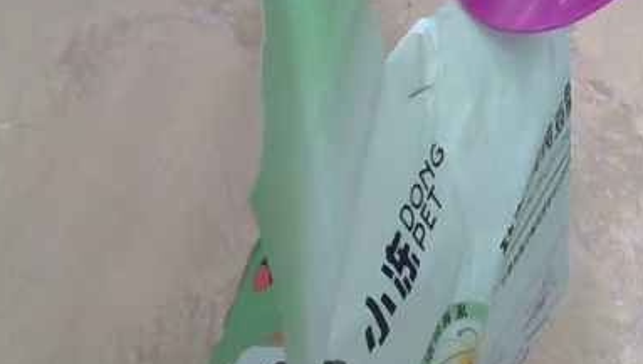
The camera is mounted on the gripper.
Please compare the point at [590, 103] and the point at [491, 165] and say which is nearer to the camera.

The point at [491, 165]

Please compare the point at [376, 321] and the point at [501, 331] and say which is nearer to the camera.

The point at [376, 321]

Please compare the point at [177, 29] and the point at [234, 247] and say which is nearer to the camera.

The point at [234, 247]

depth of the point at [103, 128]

Approximately 51.8 centimeters

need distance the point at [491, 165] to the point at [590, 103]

Approximately 35.1 centimeters

